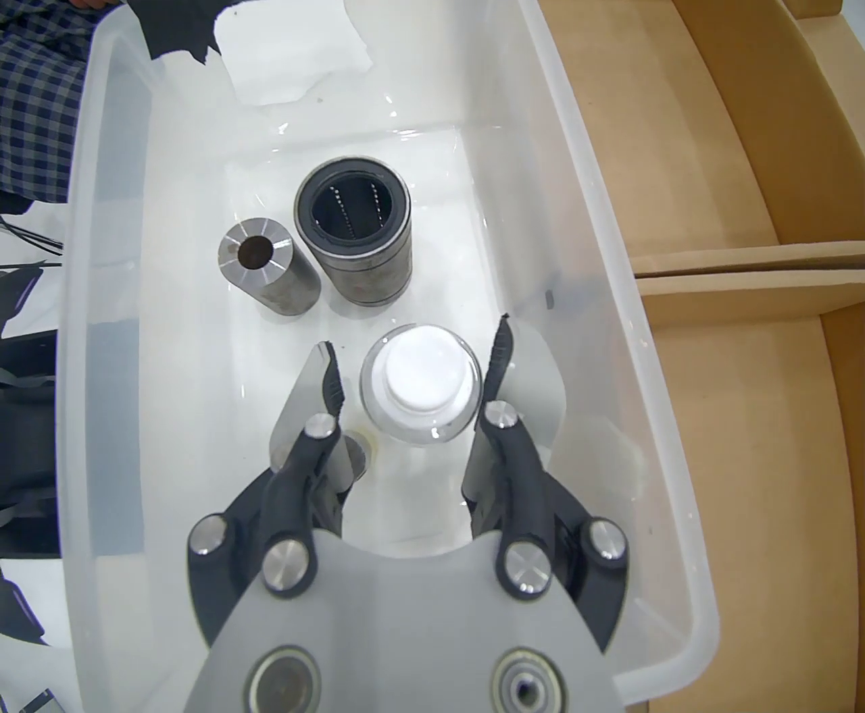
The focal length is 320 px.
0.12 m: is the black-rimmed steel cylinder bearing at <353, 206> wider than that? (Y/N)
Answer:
N
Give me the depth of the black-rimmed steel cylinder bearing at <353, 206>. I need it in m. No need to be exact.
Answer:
Looks like 0.16 m.
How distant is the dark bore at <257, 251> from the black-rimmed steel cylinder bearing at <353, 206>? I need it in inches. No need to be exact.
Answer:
approx 2 in
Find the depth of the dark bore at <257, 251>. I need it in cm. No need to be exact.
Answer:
Approximately 16 cm.
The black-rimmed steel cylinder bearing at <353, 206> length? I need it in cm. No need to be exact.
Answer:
Maybe 7 cm.
